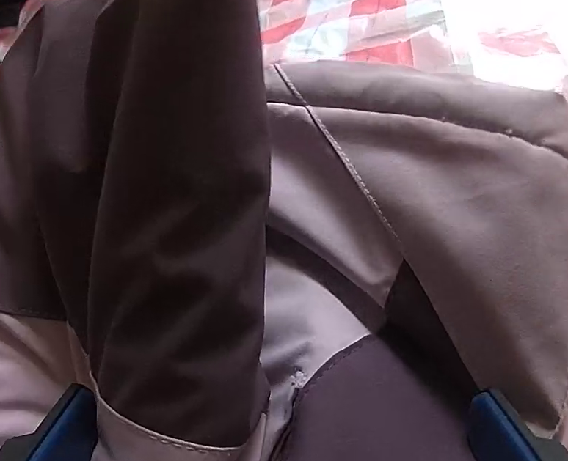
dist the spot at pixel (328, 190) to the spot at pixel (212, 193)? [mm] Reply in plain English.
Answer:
Straight-line distance, the spot at pixel (328, 190) to the spot at pixel (212, 193): 43 millimeters.
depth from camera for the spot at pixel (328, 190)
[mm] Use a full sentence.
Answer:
The spot at pixel (328, 190) sits 130 millimeters from the camera.
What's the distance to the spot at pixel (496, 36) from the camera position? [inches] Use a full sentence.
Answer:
The spot at pixel (496, 36) sits 11.9 inches from the camera.
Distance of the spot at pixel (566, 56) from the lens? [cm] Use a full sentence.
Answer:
The distance from the camera to the spot at pixel (566, 56) is 26.1 centimeters.
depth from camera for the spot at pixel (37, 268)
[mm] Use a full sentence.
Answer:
In this image, the depth of the spot at pixel (37, 268) is roughly 135 millimeters.
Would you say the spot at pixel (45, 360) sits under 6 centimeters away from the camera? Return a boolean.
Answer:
false
